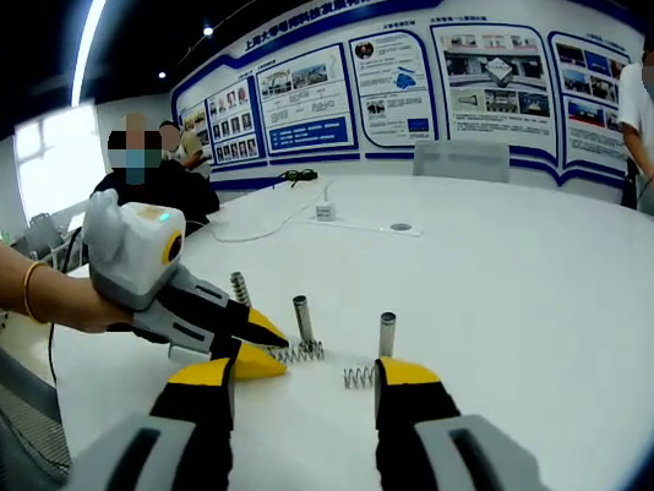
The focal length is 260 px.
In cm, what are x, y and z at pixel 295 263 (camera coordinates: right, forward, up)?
(-4.9, 40.1, -2.9)

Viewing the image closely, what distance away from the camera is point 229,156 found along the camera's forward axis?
10.911ft

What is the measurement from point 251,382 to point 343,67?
8.240 ft

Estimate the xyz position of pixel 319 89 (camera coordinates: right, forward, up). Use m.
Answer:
(-0.052, 2.210, 1.532)

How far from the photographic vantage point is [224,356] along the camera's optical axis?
0.17 metres

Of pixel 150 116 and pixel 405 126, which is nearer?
pixel 405 126

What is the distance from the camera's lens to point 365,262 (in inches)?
15.01

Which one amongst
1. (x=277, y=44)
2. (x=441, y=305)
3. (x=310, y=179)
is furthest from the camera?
(x=277, y=44)

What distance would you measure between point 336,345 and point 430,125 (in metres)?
2.10

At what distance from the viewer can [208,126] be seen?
3.31m

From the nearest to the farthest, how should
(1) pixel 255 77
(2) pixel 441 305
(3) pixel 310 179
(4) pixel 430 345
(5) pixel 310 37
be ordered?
(4) pixel 430 345, (2) pixel 441 305, (3) pixel 310 179, (5) pixel 310 37, (1) pixel 255 77

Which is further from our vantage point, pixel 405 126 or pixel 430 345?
pixel 405 126

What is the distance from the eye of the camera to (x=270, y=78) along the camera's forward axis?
7.959 ft

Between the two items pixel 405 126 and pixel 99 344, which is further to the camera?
pixel 405 126

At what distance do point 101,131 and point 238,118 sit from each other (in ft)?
8.69

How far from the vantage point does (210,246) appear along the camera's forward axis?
51.7 cm

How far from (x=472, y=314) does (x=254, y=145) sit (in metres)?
3.24

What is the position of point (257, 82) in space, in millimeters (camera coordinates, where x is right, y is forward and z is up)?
(-785, 2535, 1938)

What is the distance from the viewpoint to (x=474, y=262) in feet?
1.11

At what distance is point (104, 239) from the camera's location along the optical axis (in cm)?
11.7

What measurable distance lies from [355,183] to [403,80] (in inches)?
58.33

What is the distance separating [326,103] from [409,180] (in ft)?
5.76

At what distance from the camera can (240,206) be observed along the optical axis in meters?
0.84
